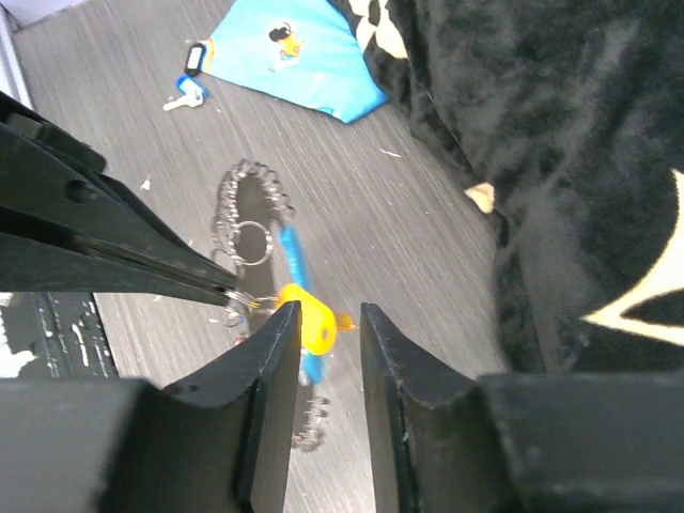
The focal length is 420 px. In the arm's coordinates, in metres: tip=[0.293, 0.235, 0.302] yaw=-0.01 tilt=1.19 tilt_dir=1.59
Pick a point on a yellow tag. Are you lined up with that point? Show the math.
Yellow tag: pixel (312, 326)
Spot straight below the gripper: (353, 368)
Offset right in the image ≈ -0.009 m
Offset up in the image ≈ -0.001 m
Image right, in the arm's axes = (cos(yaw), sin(yaw)) = (cos(-0.01), sin(-0.01)) = (1.000, -0.010)
Image up, in the arm's axes = (-sin(yaw), cos(yaw)) = (0.010, 1.000)
Move = offset right × image right + offset up × image up = -0.009 × (1.000, -0.010) + (-0.001) × (0.010, 1.000) = (-0.009, -0.001) m
Target = tip + move = (0.293, 0.235) + (-0.009, -0.001) = (0.284, 0.234) m
Distance to move = √((-0.009)² + (-0.001)²) = 0.009 m
Lined up (within 0.02 m)? 0.009 < 0.02, so yes
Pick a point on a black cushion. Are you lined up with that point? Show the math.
Black cushion: pixel (566, 160)
Spot straight below the gripper: (353, 368)
Offset right in the image ≈ 0.157 m
Offset up in the image ≈ 0.130 m
Image right, in the arm's axes = (cos(yaw), sin(yaw)) = (cos(-0.01), sin(-0.01)) = (1.000, -0.010)
Image up, in the arm's axes = (-sin(yaw), cos(yaw)) = (0.010, 1.000)
Move = offset right × image right + offset up × image up = 0.157 × (1.000, -0.010) + 0.130 × (0.010, 1.000) = (0.158, 0.128) m
Target = tip + move = (0.293, 0.235) + (0.158, 0.128) = (0.451, 0.363) m
Distance to move = √(0.158² + 0.128²) = 0.203 m
Lined up (within 0.02 m)? 0.203 ≥ 0.02, so no
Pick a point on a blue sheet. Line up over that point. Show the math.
Blue sheet: pixel (310, 64)
Spot straight below the gripper: (353, 368)
Offset right in the image ≈ -0.048 m
Offset up in the image ≈ 0.359 m
Image right, in the arm's axes = (cos(yaw), sin(yaw)) = (cos(-0.01), sin(-0.01)) = (1.000, -0.010)
Image up, in the arm's axes = (-sin(yaw), cos(yaw)) = (0.010, 1.000)
Move = offset right × image right + offset up × image up = -0.048 × (1.000, -0.010) + 0.359 × (0.010, 1.000) = (-0.044, 0.359) m
Target = tip + move = (0.293, 0.235) + (-0.044, 0.359) = (0.249, 0.594) m
Distance to move = √((-0.044)² + 0.359²) = 0.362 m
Lined up already (within 0.02 m)? 0.362 ≥ 0.02, so no
